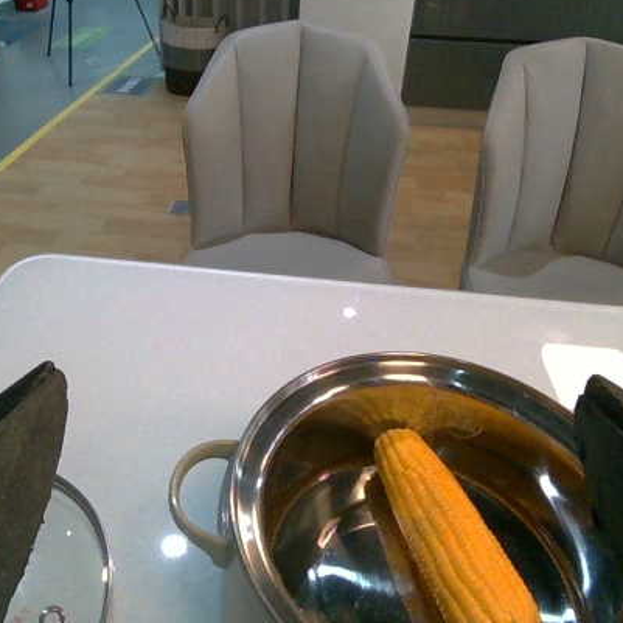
The corn left of the gripper? Write 1 for yes and 0 for no.
Answer:
0
In the wrist camera image, does the gripper need to move up or down to point straight at the corn?
Answer:
Down
By how much should the gripper move forward to bring its tips level with the corn? Answer in centimetres. Roughly is fine. Write numbers in words.
Answer:
Fourteen centimetres
Would the hand remain short of the pot near column 309, row 546 following a 24 centimetres forward move along its axis? Write 1 for yes and 0 for no.
Answer:
0
